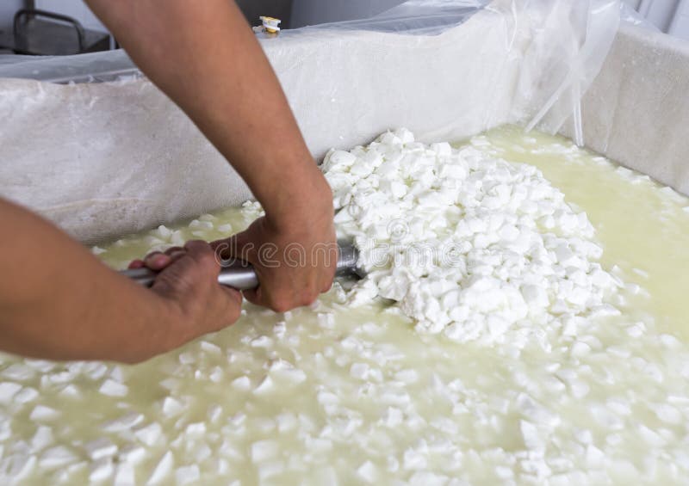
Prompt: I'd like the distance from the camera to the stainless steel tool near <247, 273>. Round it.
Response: ~1.06m

